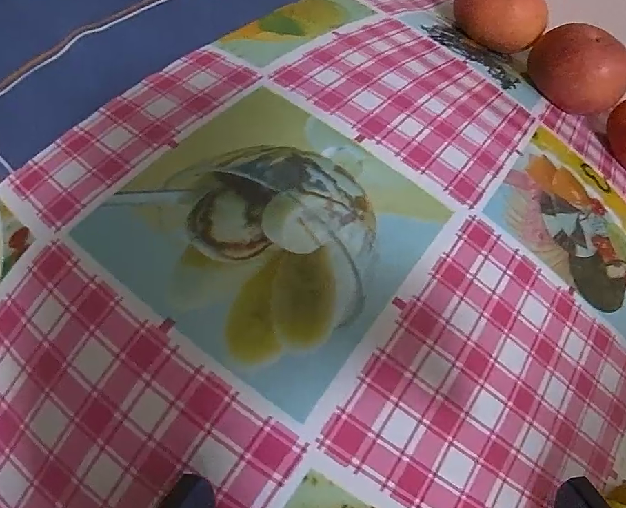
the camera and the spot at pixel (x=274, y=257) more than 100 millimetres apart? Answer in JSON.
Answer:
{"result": true}
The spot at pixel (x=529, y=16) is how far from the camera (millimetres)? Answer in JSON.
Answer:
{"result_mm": 253}
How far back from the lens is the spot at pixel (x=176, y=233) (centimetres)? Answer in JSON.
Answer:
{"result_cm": 15.6}
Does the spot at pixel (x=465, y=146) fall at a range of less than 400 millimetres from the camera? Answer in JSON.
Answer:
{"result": true}
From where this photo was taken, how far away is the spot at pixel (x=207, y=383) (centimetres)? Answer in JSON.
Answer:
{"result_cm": 13.0}
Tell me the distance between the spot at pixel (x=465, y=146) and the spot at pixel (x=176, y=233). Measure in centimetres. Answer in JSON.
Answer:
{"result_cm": 14.7}
